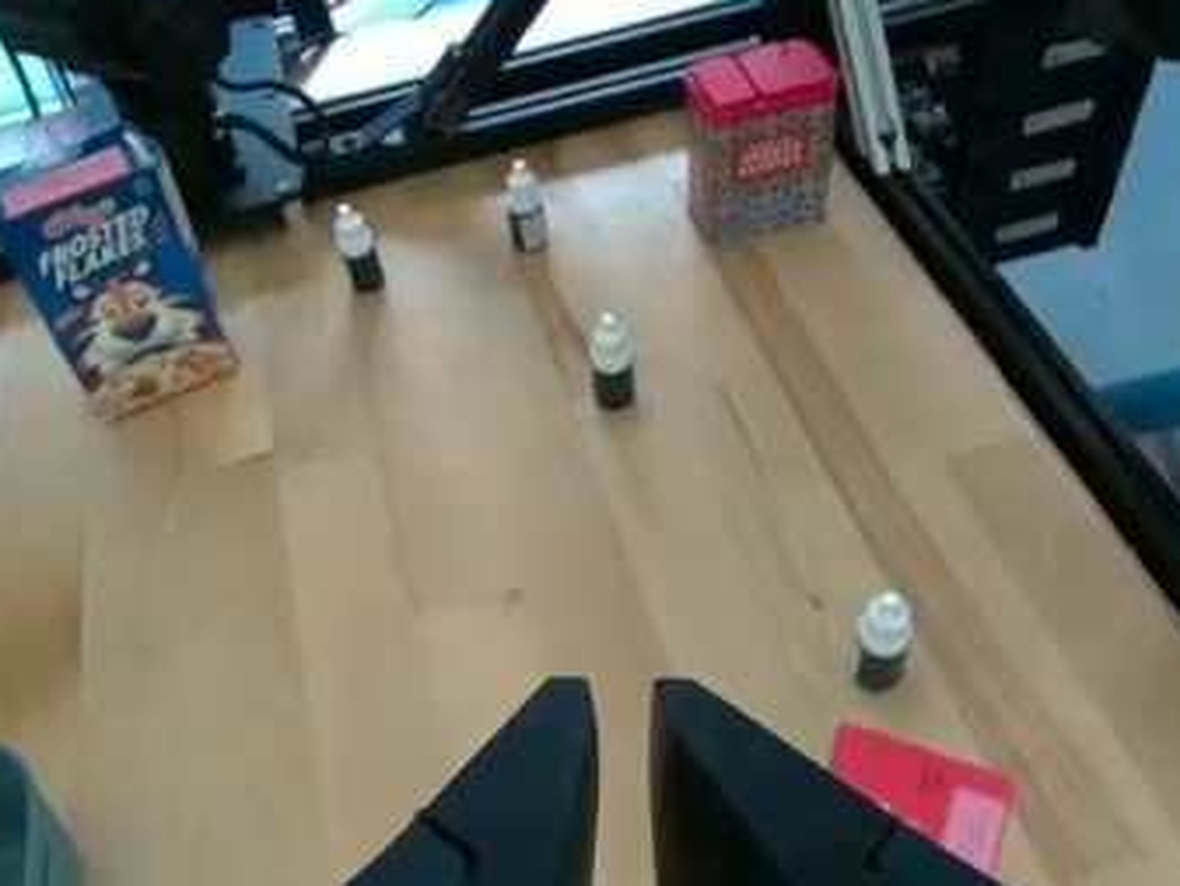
Is the red carton @ <758, 92> small enough across to fit a 5 centimetres opening? Answer yes or no. -> no
Give the depth of the red carton @ <758, 92> relative to the camera. Use cm. Round it. Write numbers in words. -> fifty-three centimetres
